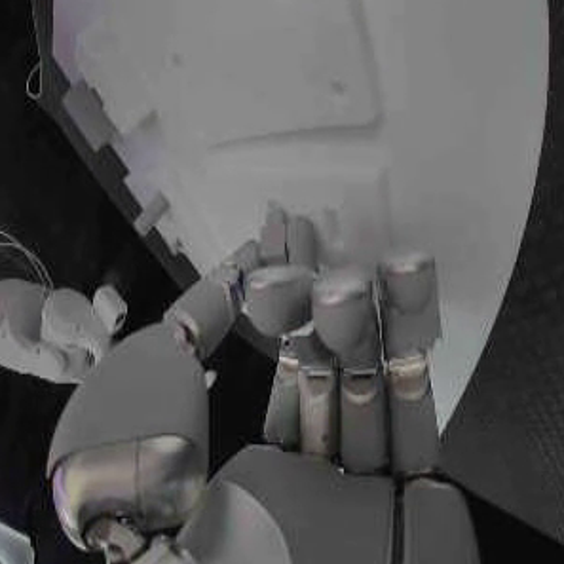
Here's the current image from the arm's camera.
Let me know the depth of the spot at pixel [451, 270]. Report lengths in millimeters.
99 mm
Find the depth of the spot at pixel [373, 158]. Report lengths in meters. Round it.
0.09 m
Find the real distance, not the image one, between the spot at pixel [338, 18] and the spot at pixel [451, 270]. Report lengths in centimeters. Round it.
9 cm
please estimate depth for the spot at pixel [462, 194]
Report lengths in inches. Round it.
3 in
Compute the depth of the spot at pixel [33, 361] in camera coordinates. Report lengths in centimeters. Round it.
24 cm
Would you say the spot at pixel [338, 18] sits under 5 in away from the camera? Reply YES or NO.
YES
